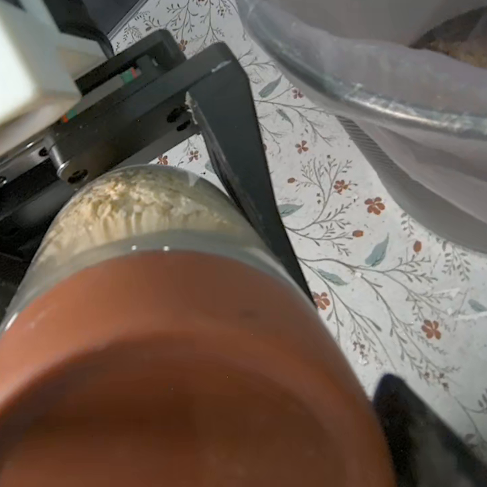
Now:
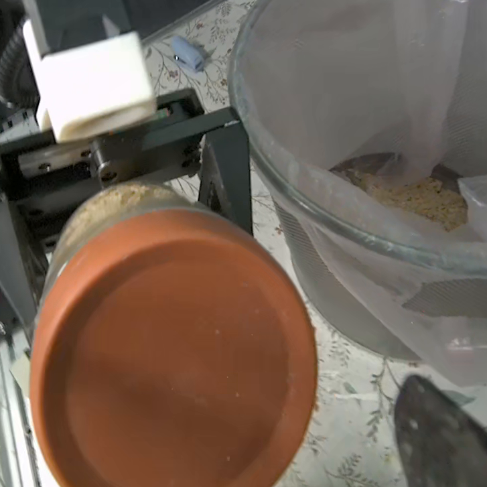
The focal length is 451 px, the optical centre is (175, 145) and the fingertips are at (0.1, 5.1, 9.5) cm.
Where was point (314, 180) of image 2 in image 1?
[361, 58]
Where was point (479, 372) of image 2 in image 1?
out of view
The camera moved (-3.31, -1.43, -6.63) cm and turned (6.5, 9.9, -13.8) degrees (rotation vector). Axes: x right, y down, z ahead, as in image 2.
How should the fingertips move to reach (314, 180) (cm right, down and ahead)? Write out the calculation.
Match in image 1: (361, 58)
Lens distortion: small, but non-square pixels can throw off triangulation
Depth ≈ 24.4 cm
Right of the camera = (x - centre x) × depth / focal length = (314 - 175) × 24.4 / 451 = 7.5 cm
Down from the camera = (y - centre y) × depth / focal length = (180 - 145) × 24.4 / 451 = 1.9 cm
From the fingertips = (right, down, depth) - fingertips = (7.5, 1.9, 24.4) - (0.1, 5.1, 9.5) = (7.4, -3.2, 14.9) cm
Would the fingertips close on that exact spot? no
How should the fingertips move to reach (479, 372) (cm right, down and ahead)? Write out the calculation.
Match in image 1: out of view, so can't triangulate
Depth ≈ 25.1 cm
Right of the camera ≈ 17.0 cm
Down from the camera ≈ 11.8 cm
From the fingertips = (right, down, depth) - fingertips = (17.0, 11.8, 25.1) - (0.1, 5.1, 9.5) = (16.9, 6.7, 15.6) cm
Would the fingertips close on that exact spot? no
